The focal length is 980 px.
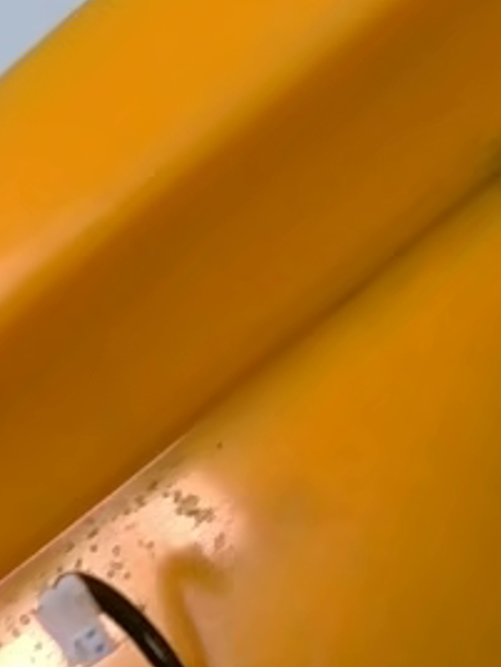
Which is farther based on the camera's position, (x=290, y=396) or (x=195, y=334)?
(x=290, y=396)

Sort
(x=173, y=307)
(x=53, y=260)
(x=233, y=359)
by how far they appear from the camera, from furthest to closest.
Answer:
(x=233, y=359) > (x=173, y=307) > (x=53, y=260)

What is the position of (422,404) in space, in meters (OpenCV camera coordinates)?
(0.023, 0.010, 0.133)

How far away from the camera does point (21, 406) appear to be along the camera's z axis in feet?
0.289

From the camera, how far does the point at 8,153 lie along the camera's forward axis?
7.3cm

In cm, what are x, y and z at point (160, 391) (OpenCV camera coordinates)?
(-1.0, 0.7, 11.3)

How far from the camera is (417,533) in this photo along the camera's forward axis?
5.11 inches

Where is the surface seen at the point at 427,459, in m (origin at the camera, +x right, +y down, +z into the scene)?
(0.023, 0.017, 0.131)

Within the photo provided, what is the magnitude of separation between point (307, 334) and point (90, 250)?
65 mm

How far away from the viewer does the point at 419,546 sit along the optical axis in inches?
5.10

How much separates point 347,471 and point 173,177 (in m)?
0.068

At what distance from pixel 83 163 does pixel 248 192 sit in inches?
0.67

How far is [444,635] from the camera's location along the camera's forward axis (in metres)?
0.127

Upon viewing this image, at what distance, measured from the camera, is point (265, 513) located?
5.21 inches

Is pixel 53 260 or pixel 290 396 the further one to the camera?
pixel 290 396

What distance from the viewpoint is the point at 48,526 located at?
5.05 inches

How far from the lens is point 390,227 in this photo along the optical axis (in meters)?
0.122

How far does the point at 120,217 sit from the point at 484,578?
0.260 ft

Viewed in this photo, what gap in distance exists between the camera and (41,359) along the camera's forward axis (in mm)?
83

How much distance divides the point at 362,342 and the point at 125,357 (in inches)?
1.88

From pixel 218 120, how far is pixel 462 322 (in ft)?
0.229

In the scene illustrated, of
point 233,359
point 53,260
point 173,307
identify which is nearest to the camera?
point 53,260
